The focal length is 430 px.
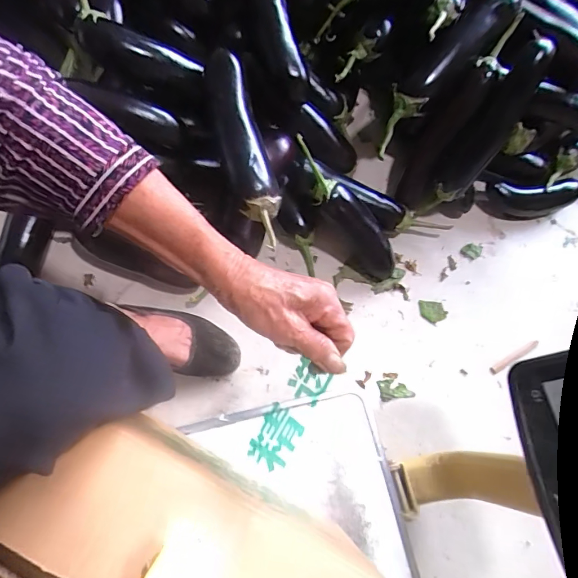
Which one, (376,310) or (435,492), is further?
(376,310)

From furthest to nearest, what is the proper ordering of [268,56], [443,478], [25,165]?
[268,56]
[443,478]
[25,165]

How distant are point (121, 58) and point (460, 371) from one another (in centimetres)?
66.5

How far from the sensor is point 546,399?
0.347m

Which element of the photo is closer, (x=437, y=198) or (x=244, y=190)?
(x=244, y=190)

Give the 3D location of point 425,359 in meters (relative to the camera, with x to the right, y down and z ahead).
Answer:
(0.214, 0.111, 0.668)

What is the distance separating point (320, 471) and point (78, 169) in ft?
1.416

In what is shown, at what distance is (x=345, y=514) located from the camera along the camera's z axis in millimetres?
514

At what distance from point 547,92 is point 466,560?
0.666m

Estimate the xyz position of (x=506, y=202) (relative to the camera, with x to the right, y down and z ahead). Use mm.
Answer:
(373, -148, 732)

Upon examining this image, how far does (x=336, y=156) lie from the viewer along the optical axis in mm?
710

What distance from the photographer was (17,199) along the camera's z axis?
31.8 cm

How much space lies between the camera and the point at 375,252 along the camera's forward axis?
681 mm

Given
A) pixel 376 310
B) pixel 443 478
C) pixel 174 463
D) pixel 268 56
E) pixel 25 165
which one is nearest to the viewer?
pixel 25 165

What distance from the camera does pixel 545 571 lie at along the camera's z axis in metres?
0.569

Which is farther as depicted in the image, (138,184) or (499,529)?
(499,529)

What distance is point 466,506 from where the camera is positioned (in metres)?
0.603

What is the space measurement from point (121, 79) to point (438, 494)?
0.707 metres

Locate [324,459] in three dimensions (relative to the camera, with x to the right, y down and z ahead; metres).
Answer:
(0.045, 0.213, 0.535)

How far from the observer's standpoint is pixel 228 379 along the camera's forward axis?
64.8 centimetres

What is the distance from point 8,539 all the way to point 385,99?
81.5 centimetres

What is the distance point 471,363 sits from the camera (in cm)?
67.0

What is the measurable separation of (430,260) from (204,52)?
0.473 meters
